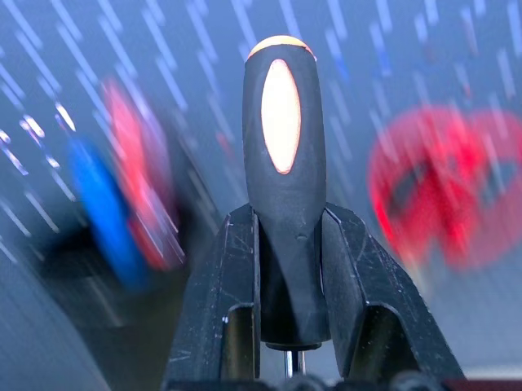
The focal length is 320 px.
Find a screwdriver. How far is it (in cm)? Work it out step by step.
Pixel: (281, 139)
Edge pixels: (252, 208), (325, 203)
Size in the image = sqrt((325 - 252)^2 + (208 - 203)^2) = 73 px
Actual size ≈ 2.0 cm
Depth = focal length * actual size / size in the image = 320 * 2.0 / 73 = 8.8 cm
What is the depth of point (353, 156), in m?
0.22
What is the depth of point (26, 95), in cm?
20.7
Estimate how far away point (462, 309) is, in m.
0.29
